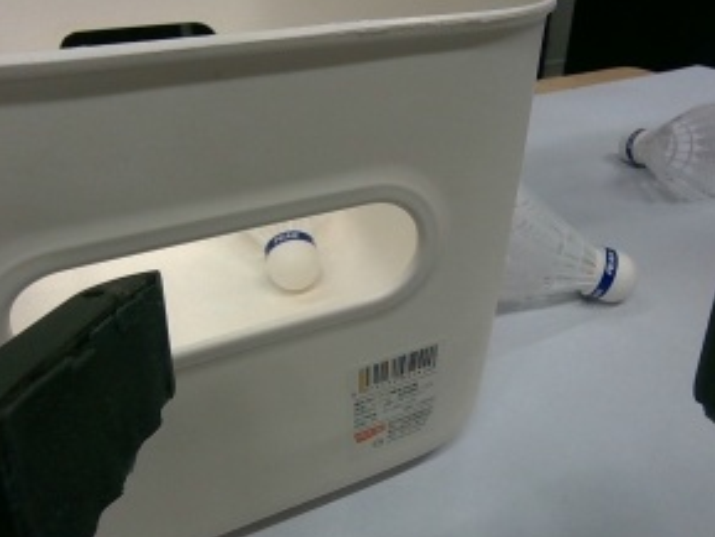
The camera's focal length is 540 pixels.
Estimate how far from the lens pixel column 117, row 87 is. It's 4 in away.
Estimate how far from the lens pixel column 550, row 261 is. It's 10 in away.
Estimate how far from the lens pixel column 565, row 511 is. It's 7 in away.
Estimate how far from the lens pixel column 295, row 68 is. It's 4 in away.
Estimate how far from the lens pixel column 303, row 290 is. It's 11 in away.
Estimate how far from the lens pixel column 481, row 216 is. It's 6 in away.
